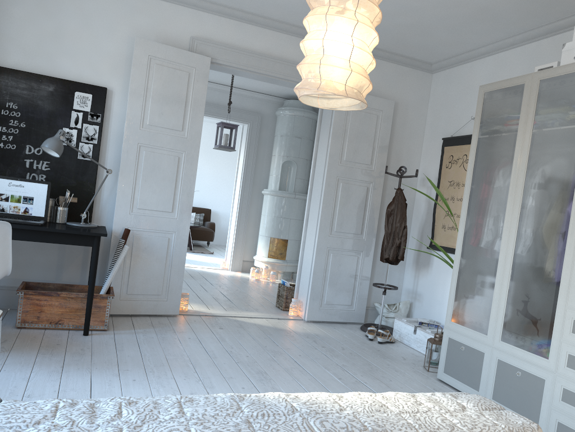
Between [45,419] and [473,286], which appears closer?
[45,419]

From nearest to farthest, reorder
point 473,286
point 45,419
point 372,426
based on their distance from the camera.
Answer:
1. point 45,419
2. point 372,426
3. point 473,286

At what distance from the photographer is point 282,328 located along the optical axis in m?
4.63

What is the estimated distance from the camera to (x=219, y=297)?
5.64 metres

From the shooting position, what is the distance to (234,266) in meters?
7.86

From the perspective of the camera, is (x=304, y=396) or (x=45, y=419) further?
(x=304, y=396)

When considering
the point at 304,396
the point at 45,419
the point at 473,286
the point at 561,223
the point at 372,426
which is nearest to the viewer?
the point at 45,419

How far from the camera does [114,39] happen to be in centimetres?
421

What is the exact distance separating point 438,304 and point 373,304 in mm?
706

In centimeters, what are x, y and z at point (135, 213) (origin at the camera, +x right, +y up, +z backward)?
(-129, 10, -424)

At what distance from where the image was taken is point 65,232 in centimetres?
348

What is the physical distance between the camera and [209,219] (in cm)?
1147

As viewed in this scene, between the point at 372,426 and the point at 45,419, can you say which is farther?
the point at 372,426

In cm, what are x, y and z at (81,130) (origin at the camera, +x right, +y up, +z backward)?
(-170, 78, -412)

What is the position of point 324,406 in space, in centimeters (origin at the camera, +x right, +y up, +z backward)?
(10, -48, -132)

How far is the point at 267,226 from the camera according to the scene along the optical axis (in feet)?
24.8

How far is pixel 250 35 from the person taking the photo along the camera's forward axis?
15.2 ft

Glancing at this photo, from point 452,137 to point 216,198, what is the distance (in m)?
7.62

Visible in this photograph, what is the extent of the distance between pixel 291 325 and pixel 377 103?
2.38 meters

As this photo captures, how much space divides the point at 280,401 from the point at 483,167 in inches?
220

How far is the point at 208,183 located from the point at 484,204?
7.15 m

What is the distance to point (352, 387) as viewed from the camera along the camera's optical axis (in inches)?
129

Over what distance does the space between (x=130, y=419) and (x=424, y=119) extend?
4.91 meters
